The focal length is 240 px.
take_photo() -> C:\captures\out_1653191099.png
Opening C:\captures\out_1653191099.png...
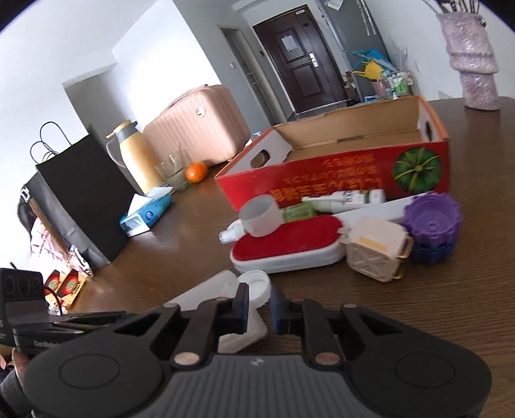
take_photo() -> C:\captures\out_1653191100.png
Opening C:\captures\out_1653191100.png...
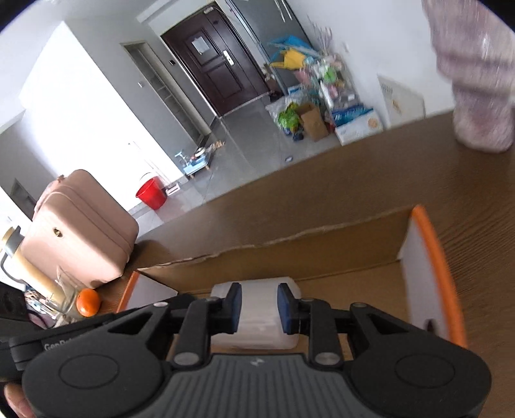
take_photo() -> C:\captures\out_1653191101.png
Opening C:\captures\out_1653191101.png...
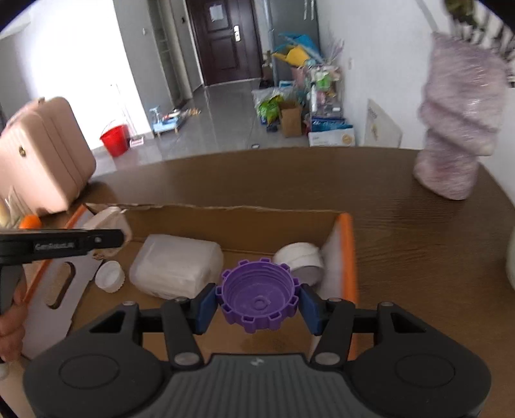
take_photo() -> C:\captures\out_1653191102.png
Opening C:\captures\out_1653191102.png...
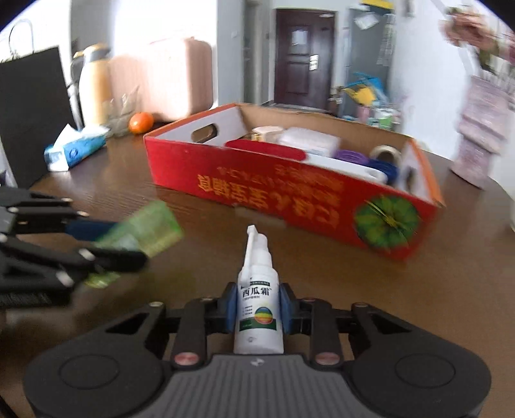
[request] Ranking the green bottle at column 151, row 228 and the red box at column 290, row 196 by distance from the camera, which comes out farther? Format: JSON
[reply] {"result": "red box"}
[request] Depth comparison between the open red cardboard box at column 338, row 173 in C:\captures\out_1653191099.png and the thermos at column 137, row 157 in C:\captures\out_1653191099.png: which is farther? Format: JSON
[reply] {"result": "thermos"}
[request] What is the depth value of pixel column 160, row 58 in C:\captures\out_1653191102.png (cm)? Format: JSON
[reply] {"result_cm": 43.7}
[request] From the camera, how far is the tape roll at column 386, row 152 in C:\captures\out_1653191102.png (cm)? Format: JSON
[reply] {"result_cm": 32.6}
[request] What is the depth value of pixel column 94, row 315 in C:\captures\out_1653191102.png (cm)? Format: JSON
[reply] {"result_cm": 15.3}
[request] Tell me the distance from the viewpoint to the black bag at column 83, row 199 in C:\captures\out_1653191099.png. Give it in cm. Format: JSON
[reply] {"result_cm": 49.3}
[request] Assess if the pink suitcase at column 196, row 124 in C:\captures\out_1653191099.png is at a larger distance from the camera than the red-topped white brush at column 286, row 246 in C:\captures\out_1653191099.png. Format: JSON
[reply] {"result": true}
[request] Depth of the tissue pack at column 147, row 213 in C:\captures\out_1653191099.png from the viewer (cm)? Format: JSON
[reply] {"result_cm": 55.3}
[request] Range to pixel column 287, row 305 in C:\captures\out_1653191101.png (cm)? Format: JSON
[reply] {"result_cm": 12.0}
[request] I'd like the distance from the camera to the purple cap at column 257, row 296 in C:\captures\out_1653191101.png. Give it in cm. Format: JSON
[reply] {"result_cm": 13.8}
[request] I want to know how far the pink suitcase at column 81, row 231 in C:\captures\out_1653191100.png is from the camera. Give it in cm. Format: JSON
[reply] {"result_cm": 35.5}
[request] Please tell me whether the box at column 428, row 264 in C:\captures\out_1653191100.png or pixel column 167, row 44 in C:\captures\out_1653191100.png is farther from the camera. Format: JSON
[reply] {"result": "pixel column 167, row 44 in C:\\captures\\out_1653191100.png"}
